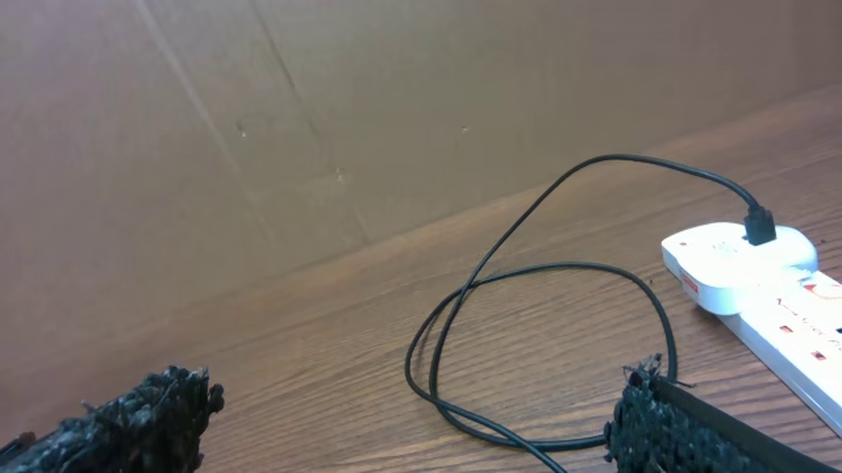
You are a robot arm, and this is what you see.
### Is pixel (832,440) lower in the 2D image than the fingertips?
Yes

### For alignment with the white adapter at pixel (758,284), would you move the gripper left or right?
Right!

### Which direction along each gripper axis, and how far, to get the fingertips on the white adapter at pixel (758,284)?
Right 205 mm, down 63 mm and forward 150 mm

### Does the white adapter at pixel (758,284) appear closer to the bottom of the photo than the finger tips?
No

